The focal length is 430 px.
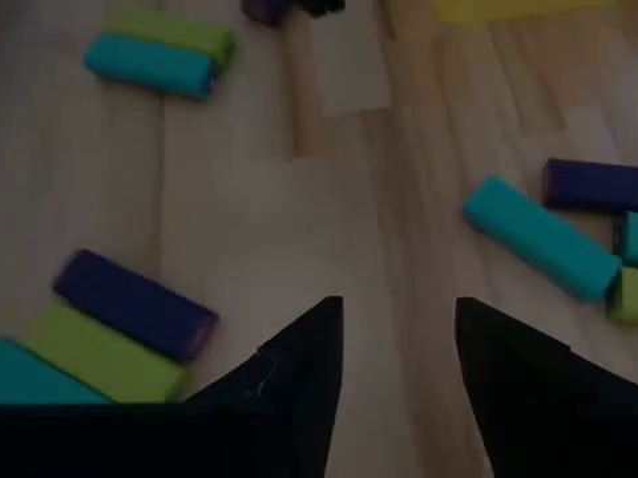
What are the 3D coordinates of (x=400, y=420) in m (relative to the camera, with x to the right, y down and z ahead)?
(0.036, 0.080, 0.187)

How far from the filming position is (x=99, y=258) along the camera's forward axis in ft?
0.712

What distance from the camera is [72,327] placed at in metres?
0.206

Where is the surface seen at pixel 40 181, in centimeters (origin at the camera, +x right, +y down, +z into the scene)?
(-15.5, -3.2, 25.5)

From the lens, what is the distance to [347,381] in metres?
0.196

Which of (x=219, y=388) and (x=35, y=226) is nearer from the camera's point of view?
(x=219, y=388)

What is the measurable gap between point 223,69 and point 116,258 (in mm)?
130

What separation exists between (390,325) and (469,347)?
4.48 inches

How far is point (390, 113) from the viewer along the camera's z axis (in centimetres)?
24.9

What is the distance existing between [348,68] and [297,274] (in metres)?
0.134

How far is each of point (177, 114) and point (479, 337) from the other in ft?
0.762

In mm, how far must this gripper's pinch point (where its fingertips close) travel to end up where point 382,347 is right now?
98

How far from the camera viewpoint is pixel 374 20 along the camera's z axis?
277 millimetres

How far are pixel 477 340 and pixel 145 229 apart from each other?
19.6cm

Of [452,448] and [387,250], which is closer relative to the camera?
[452,448]

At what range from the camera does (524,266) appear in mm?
207

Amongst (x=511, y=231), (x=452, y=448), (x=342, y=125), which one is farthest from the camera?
(x=342, y=125)

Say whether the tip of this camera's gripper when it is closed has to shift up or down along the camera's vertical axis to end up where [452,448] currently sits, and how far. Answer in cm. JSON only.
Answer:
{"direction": "down", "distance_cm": 7.1}

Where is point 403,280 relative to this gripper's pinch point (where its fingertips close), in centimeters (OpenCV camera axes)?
(2.1, 0.1, 10.3)

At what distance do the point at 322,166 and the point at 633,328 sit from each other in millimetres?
175

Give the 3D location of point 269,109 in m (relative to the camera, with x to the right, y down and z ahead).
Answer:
(-0.029, -0.076, 0.258)

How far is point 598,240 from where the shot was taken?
20.7cm

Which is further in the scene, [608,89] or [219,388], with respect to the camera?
[608,89]

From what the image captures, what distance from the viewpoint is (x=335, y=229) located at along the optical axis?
0.737 ft

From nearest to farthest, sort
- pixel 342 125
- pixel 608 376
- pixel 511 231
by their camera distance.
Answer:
pixel 608 376
pixel 511 231
pixel 342 125

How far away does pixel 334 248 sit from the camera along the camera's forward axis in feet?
0.724

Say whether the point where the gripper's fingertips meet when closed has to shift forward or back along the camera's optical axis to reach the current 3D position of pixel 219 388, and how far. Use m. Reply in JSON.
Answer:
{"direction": "back", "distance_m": 0.044}
